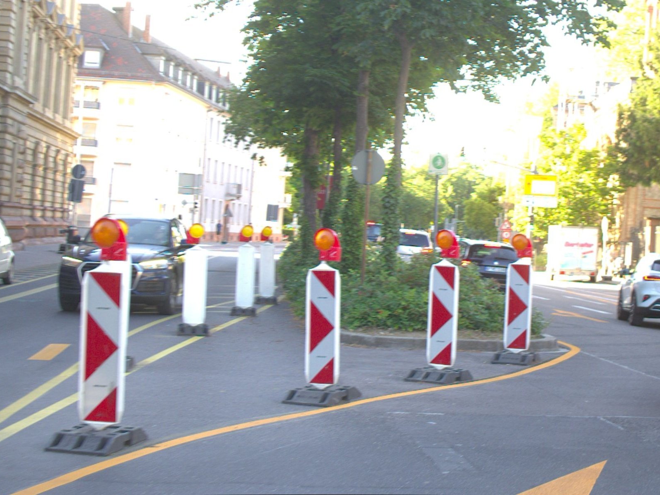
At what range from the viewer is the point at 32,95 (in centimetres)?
5092

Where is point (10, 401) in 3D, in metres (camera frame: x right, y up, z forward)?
(-2.62, -1.25, 11.55)

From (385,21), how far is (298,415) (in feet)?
39.8

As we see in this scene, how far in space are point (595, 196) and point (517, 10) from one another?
179ft

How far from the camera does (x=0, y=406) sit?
11.2 metres

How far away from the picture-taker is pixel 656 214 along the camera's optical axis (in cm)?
7569

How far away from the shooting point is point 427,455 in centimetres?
973

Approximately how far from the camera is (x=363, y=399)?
41.3 ft

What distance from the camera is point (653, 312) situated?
27.3 metres

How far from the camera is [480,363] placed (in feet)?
54.0

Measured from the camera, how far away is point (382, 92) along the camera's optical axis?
31626mm

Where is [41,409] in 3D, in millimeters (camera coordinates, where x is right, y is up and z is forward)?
(-2261, -1265, 11064)

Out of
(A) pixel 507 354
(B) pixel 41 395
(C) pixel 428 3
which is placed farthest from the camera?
(C) pixel 428 3

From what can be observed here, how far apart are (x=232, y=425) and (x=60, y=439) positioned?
4.95ft

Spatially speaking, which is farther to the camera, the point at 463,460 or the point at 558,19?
the point at 558,19

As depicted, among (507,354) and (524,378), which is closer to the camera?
(524,378)

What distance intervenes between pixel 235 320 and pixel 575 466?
12840 millimetres

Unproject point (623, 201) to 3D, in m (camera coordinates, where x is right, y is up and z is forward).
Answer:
(15.41, 2.38, 74.32)

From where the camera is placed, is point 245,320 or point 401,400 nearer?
point 401,400

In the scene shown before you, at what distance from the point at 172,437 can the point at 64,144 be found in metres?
59.2

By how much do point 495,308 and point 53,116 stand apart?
44.5 meters

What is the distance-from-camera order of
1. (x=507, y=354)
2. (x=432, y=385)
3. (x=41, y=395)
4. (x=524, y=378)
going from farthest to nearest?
(x=507, y=354)
(x=524, y=378)
(x=432, y=385)
(x=41, y=395)

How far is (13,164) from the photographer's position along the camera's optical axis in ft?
162
